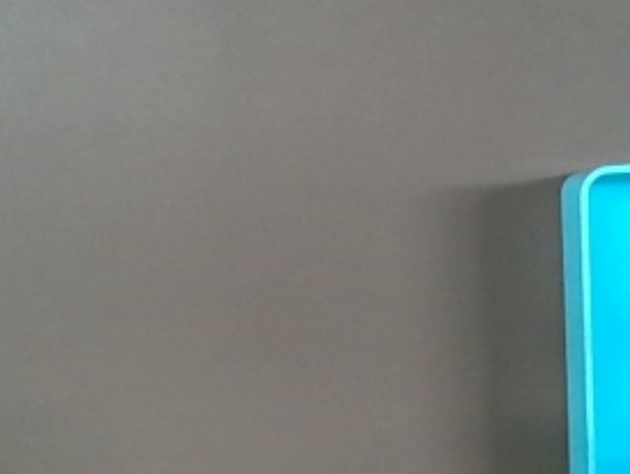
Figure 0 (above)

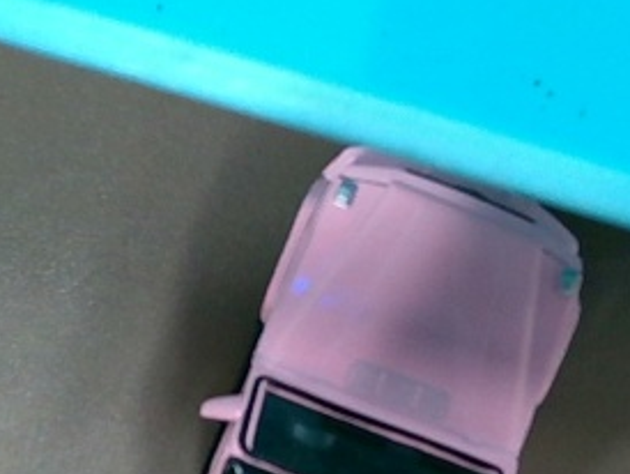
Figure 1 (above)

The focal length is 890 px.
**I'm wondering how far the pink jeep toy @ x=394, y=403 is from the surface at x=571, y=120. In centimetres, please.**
Close to 6.7 cm.

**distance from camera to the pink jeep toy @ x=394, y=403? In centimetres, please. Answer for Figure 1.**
13.5 cm.

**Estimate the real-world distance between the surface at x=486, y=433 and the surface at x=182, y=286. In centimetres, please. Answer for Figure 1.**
roughly 6.7 cm

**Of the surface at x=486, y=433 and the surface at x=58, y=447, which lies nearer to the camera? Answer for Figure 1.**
The surface at x=486, y=433 sits closer.

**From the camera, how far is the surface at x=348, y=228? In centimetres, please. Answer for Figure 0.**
I'd estimate 56.0 cm.

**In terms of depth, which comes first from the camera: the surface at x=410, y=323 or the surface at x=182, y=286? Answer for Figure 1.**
I'd say the surface at x=410, y=323.

